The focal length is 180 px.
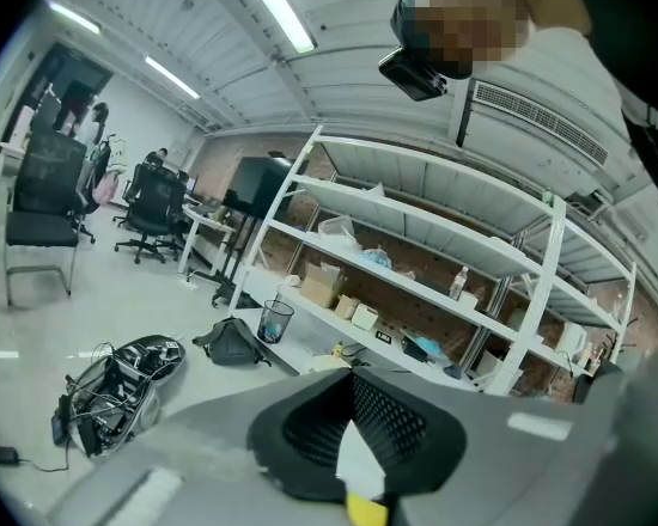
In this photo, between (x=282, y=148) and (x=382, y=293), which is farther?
(x=282, y=148)

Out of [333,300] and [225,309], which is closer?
[333,300]

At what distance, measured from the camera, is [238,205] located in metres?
1.884

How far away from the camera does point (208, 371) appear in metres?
0.866

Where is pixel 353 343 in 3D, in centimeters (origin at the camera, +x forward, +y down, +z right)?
(150.6, 72.4, 21.4)

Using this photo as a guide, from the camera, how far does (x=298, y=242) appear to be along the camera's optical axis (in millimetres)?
1959

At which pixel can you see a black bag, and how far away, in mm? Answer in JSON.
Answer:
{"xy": [235, 344], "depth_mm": 1092}

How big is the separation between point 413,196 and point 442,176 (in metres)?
0.430

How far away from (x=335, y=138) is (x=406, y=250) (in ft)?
3.627

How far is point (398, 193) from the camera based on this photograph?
1.551 m

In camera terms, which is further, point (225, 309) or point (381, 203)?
point (225, 309)

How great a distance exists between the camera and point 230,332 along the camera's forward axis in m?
1.181

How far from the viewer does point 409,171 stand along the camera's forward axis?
3.986 ft

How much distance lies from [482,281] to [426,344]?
84.8 cm

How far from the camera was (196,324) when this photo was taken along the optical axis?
3.939ft

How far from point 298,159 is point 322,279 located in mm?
1007

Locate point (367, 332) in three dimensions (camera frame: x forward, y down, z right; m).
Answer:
(1.034, 0.429, 0.235)

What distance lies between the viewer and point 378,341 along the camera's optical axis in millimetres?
969
